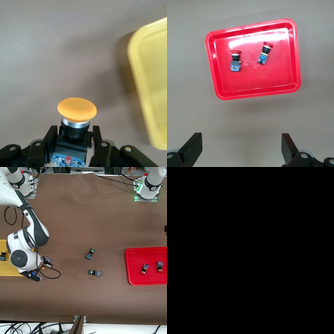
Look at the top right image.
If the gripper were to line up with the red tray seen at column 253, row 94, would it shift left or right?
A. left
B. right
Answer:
B.
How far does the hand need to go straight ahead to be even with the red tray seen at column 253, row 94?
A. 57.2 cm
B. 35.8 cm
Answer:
B.
